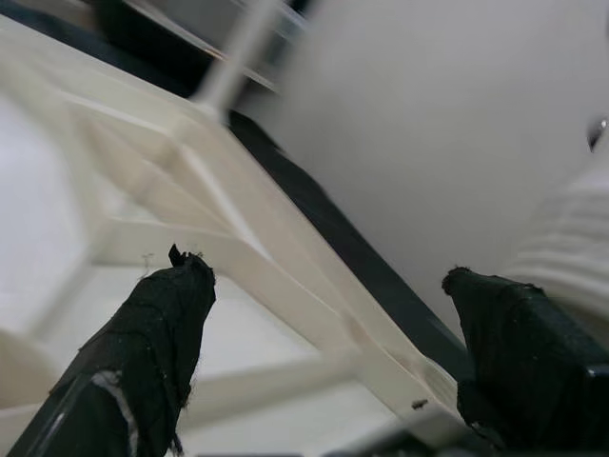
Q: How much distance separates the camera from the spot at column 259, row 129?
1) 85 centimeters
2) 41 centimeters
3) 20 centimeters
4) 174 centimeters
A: 1)
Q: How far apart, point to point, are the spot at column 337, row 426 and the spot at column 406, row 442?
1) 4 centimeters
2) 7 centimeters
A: 2)
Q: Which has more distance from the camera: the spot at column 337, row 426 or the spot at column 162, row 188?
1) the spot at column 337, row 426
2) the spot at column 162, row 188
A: 2)
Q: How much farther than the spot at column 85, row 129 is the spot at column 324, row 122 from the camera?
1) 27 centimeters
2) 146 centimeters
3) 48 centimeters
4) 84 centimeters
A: 3)
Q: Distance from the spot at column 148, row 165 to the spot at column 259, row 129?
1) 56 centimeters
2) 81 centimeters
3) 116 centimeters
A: 1)
